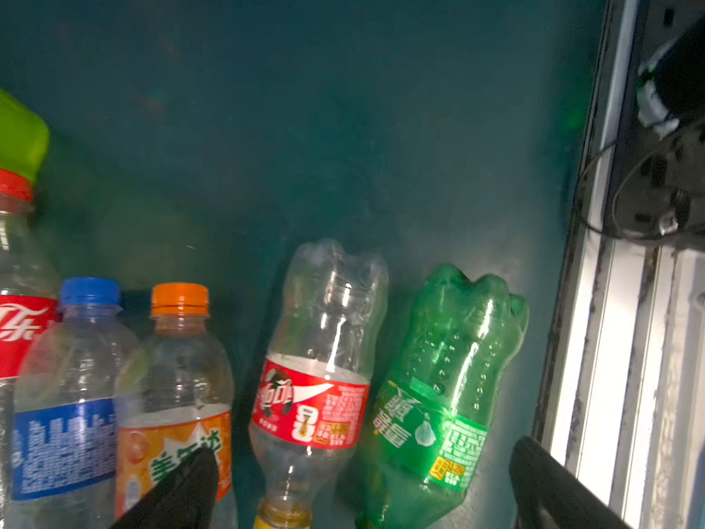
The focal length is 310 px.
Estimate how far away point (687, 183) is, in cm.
19.6
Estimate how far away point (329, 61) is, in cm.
24.1
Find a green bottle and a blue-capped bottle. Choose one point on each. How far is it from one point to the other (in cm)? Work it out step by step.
Green bottle: at (423, 436), depth ~ 14.2 cm
Blue-capped bottle: at (63, 417), depth ~ 15.8 cm
Gap across the image ~ 18.3 cm
Depth gap = 15.8 - 14.2 = 1.6 cm
Distance = sqrt(gap across the image**2 + depth gap**2) = sqrt(18.3**2 + 1.6**2) = 18.4 cm
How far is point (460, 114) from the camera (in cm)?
23.0
